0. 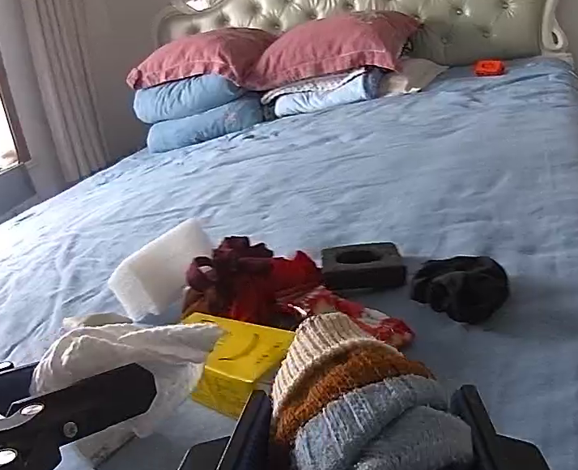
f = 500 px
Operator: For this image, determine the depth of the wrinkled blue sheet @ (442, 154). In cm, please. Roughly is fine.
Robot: 74 centimetres.
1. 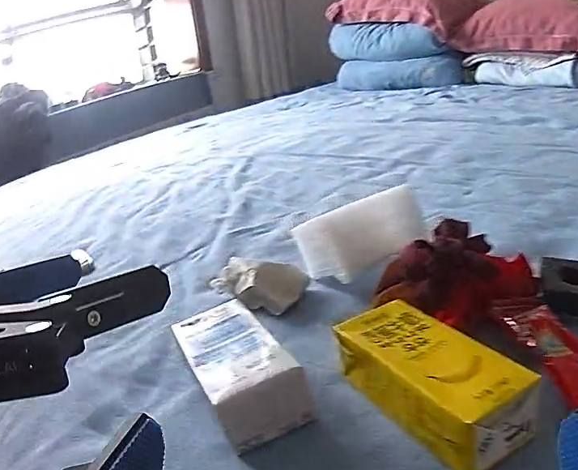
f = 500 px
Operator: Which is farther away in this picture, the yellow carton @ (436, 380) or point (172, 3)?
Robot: Point (172, 3).
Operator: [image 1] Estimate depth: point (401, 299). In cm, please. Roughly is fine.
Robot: 33 centimetres.
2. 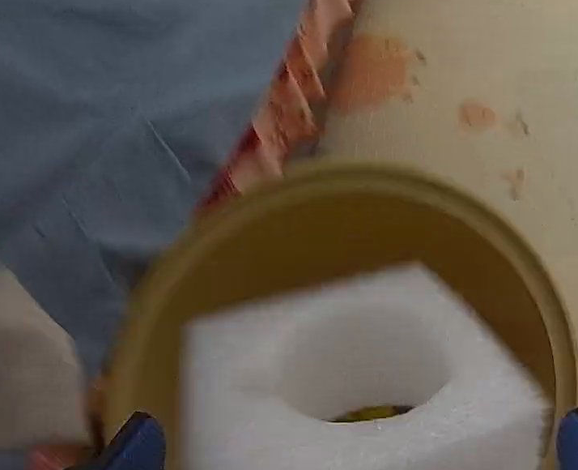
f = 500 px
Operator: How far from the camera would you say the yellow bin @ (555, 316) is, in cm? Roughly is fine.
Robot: 24 centimetres.
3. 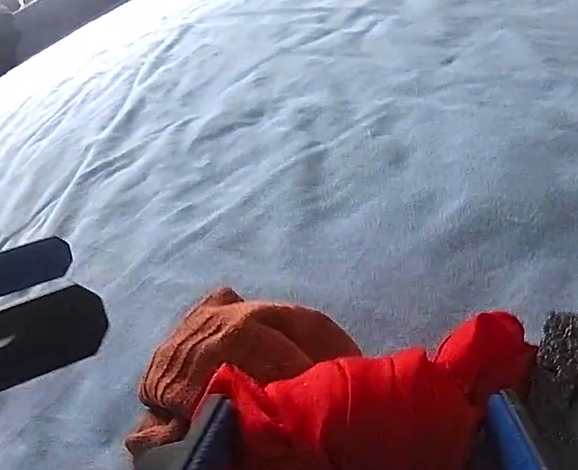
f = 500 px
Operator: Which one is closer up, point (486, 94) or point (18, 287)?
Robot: Point (18, 287).
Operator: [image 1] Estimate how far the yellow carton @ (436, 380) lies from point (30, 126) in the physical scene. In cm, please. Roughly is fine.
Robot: 208 centimetres.
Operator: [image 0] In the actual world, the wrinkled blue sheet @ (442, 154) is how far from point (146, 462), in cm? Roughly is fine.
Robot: 63 centimetres.
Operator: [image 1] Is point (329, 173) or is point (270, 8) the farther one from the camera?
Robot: Point (270, 8).
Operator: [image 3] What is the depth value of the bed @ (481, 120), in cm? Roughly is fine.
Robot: 26 centimetres.
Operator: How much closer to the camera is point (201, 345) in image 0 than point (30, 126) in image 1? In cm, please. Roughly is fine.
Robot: 168 centimetres.
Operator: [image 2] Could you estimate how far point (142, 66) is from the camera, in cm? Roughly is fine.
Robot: 33 centimetres.
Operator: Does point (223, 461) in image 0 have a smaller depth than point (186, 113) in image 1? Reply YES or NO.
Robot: YES.
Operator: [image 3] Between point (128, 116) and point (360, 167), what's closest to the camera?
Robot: Point (360, 167).
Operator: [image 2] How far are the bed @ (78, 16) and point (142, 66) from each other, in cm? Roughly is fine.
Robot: 7 centimetres.
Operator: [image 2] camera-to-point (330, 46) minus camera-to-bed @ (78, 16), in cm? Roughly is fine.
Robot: 46 centimetres.
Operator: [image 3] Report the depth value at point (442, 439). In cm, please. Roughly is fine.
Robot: 10 centimetres.
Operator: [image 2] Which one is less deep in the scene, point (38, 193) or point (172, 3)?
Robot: Point (38, 193).
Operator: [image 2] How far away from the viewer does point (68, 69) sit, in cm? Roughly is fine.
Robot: 28 centimetres.
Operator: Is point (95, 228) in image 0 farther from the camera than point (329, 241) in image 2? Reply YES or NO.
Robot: YES.
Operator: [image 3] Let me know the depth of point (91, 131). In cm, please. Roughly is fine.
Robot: 49 centimetres.
